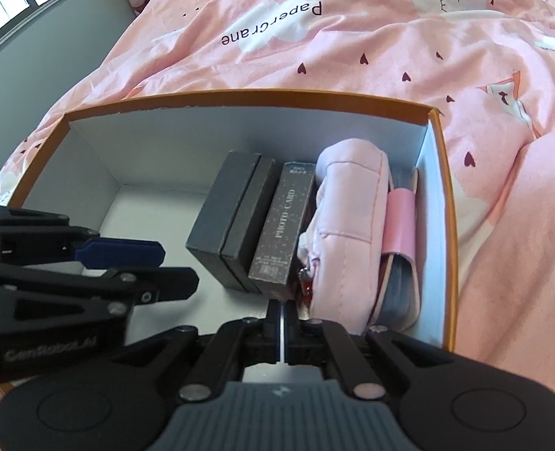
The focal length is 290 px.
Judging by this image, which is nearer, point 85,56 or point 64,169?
point 64,169

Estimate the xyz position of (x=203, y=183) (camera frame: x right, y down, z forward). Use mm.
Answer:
(-68, -38, 264)

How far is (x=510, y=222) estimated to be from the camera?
0.522 feet

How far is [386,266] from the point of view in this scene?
14.1 cm

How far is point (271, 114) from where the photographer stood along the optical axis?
175 mm

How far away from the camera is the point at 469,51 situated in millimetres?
271

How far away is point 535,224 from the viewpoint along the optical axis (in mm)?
137

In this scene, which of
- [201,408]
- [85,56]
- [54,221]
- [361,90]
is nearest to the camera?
[201,408]

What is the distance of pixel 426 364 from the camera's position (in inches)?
2.66

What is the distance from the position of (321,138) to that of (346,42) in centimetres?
21.5

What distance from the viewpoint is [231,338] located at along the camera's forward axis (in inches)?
3.33

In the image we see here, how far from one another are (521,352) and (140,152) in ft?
1.04

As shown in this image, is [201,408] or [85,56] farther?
[85,56]

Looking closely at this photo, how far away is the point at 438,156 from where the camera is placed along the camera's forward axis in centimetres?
12.7

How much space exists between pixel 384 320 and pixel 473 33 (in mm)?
462

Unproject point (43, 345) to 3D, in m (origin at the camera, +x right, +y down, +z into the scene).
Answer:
(-0.071, 0.035, 0.063)

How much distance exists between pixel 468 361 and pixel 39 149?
311 mm
